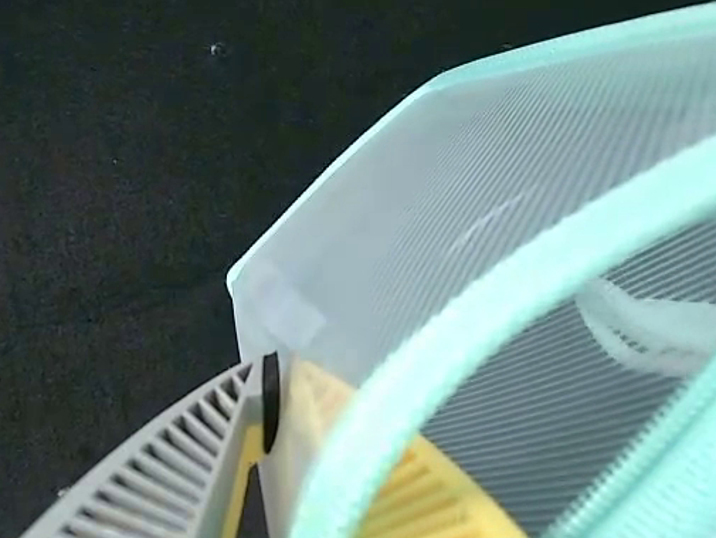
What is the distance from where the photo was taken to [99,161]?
0.808 feet

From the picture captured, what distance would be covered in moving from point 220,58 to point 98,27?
51 millimetres

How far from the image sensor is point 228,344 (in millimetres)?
241

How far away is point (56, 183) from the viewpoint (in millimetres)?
246

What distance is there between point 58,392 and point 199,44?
0.145 m

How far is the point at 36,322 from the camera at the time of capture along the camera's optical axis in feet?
0.792

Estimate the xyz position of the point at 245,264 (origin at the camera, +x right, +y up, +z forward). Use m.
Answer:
(-0.043, 0.002, 0.243)

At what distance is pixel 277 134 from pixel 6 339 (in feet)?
0.432

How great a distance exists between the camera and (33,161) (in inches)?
9.69

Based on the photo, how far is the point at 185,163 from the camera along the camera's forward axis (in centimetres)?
24.6

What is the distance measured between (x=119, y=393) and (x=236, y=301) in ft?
0.187

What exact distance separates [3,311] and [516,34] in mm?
223

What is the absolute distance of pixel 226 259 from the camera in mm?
244

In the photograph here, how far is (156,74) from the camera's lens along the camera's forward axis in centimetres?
24.9

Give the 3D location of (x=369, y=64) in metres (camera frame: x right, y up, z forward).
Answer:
(0.004, 0.078, 0.249)

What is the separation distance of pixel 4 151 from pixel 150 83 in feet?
0.210

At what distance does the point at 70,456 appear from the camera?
9.37 inches

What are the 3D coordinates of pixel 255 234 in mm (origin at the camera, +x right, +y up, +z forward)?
(-39, 13, 245)
